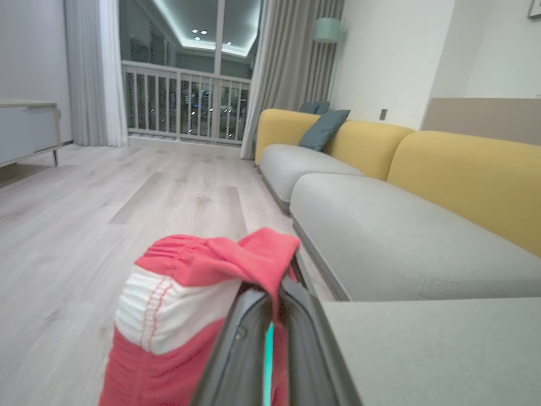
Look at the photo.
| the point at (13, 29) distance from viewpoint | 2.2 m |
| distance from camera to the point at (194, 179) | 2.6 m |
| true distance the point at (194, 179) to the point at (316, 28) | 2.7 m |
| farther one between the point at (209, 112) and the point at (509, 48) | the point at (209, 112) |
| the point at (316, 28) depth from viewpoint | 3.8 m |
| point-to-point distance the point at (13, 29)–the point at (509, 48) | 3.8 m |
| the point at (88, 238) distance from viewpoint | 1.3 m |
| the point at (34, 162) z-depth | 2.5 m |
